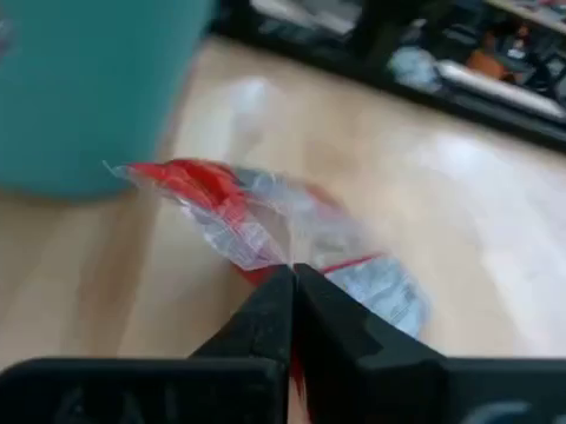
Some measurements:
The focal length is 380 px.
### Checking: how far is the spot at (x=363, y=128) from the spot at (x=543, y=54)? I need it in centimetres.
318.6

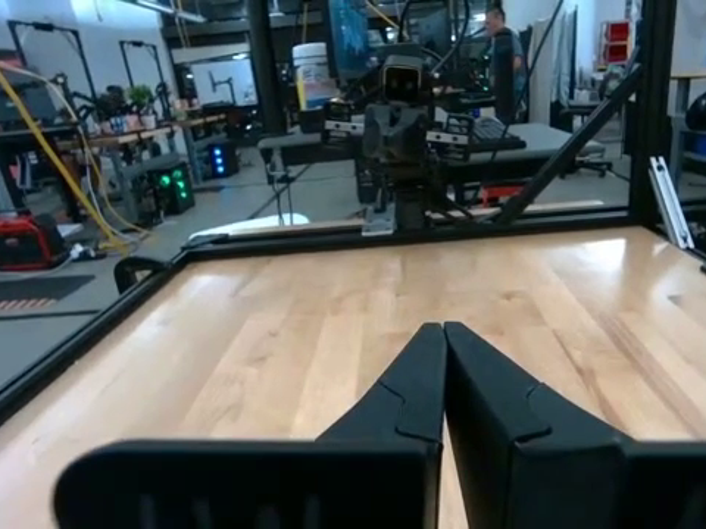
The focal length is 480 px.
### Checking: how far is the spot at (x=403, y=96) from the spot at (x=112, y=434)? I need it in centimetres.
45.4

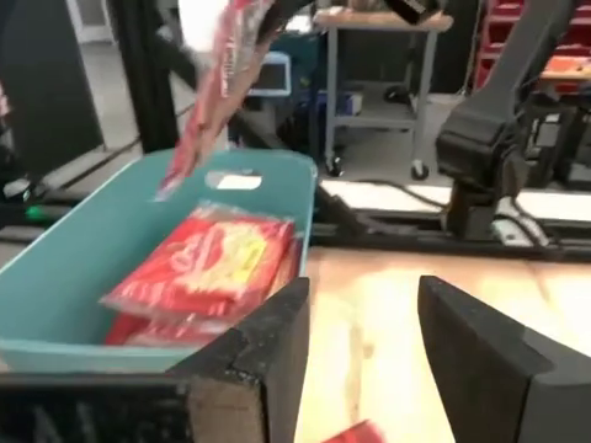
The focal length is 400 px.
### Checking: how far is the spot at (x=362, y=352) from the spot at (x=58, y=175)? I need it in centimetres.
292.3

